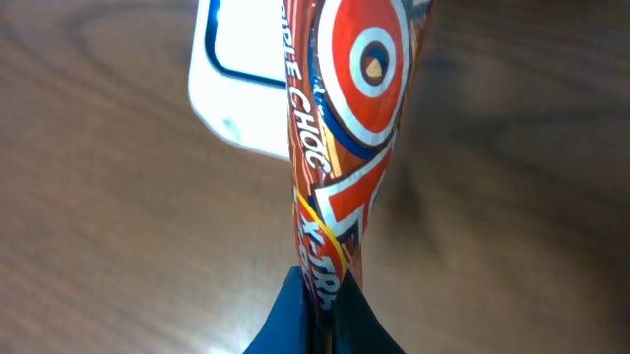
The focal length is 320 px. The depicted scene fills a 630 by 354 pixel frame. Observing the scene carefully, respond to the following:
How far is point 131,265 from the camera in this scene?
215 millimetres

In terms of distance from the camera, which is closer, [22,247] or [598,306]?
[598,306]

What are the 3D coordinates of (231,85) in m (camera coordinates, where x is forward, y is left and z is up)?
(0.149, 0.037, 0.042)

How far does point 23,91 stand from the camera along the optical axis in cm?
24.8

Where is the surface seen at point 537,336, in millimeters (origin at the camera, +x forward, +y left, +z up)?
(173, -124, -89)

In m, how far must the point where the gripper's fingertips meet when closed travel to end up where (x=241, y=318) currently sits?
0.125

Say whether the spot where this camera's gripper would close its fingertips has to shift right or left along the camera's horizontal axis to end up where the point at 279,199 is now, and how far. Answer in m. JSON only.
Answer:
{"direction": "left", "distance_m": 0.021}

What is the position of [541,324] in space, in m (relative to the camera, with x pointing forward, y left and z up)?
(0.174, -0.126, -0.082)

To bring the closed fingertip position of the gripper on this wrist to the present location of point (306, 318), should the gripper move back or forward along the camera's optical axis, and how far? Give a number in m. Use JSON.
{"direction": "back", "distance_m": 0.024}

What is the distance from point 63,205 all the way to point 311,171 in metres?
0.247

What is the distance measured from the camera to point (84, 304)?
21.6cm

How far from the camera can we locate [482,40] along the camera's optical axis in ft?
0.653

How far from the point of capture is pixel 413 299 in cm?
18.5

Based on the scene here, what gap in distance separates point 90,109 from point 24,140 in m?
0.059

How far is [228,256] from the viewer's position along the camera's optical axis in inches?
8.09

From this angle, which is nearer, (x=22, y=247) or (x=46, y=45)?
(x=22, y=247)

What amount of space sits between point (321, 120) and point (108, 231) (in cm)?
22.3

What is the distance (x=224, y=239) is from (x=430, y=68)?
171mm

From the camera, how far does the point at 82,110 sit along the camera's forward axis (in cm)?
23.7

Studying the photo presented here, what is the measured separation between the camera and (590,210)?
178 millimetres

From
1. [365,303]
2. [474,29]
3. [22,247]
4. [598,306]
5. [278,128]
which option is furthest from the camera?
[22,247]

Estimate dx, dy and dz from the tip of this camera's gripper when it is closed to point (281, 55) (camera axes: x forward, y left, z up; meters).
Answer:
(0.048, 0.014, 0.088)

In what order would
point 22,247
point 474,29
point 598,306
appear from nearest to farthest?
point 598,306 < point 474,29 < point 22,247

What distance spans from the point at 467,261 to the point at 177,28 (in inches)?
9.91

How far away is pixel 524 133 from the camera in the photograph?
0.188 metres

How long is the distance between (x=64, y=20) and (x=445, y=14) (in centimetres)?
28.7
